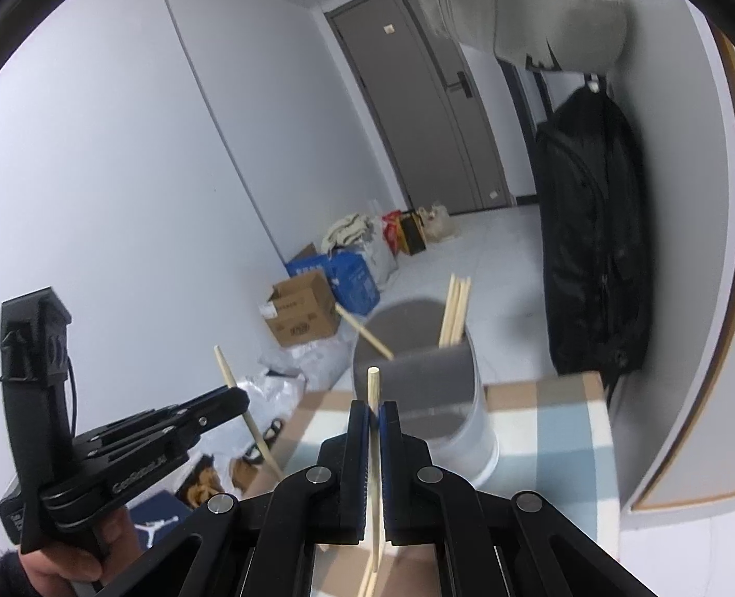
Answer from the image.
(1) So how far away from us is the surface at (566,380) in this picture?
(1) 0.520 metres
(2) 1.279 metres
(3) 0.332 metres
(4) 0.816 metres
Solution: 3
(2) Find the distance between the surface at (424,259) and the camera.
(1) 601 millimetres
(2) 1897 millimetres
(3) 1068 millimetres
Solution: 2
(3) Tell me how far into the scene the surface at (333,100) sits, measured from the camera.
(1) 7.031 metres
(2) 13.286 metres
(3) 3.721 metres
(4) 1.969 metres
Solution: 4
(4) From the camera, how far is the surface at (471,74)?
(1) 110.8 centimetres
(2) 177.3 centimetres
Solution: 2
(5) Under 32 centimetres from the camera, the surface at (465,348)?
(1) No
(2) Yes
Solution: 2
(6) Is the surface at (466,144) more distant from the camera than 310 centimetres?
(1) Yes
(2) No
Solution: 2
